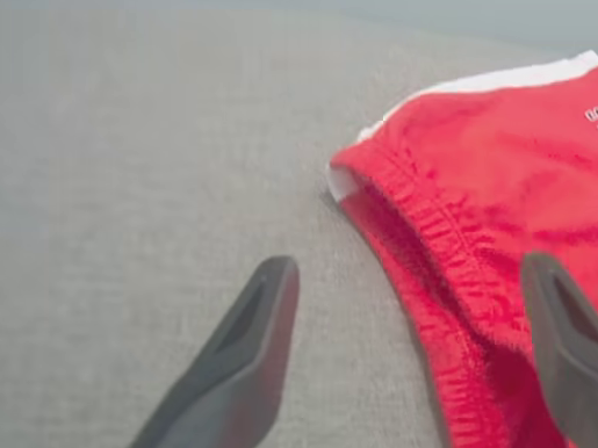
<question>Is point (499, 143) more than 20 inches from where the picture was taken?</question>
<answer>Nope</answer>
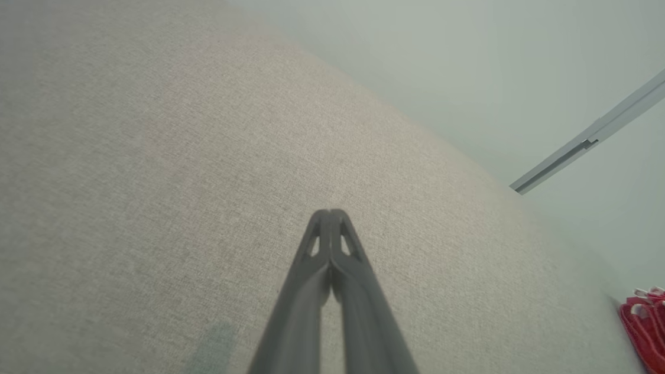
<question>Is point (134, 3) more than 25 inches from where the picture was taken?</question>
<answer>Nope</answer>
